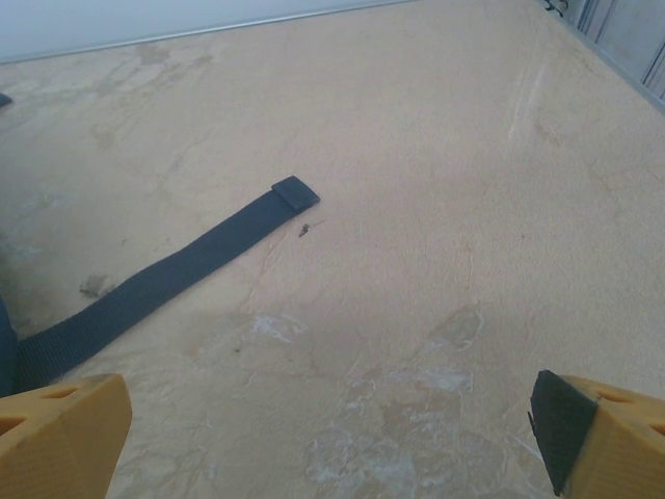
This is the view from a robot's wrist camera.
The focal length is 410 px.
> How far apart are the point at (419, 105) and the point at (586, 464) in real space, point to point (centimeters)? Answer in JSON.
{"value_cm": 23.3}
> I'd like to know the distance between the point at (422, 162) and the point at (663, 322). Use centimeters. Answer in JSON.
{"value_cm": 13.3}
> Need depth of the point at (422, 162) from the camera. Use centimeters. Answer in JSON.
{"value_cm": 23.3}
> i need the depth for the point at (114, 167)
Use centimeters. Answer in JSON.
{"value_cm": 25.5}
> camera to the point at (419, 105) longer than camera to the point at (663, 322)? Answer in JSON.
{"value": true}
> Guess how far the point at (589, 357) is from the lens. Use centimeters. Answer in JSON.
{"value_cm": 15.7}
